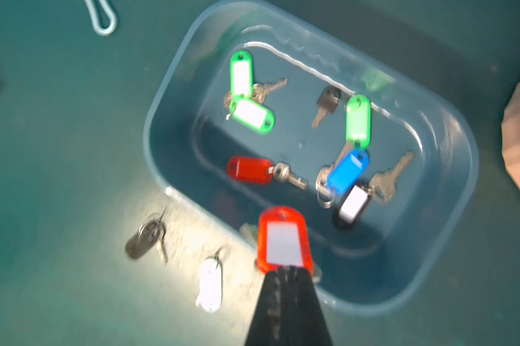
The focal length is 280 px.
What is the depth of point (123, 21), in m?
0.312
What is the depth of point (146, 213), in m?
0.305
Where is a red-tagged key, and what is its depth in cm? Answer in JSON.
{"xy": [251, 170], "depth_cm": 28.1}
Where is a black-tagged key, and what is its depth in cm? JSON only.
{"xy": [328, 101], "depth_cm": 27.5}
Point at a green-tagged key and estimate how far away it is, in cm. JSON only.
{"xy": [358, 107], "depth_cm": 26.5}
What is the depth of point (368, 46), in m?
0.274
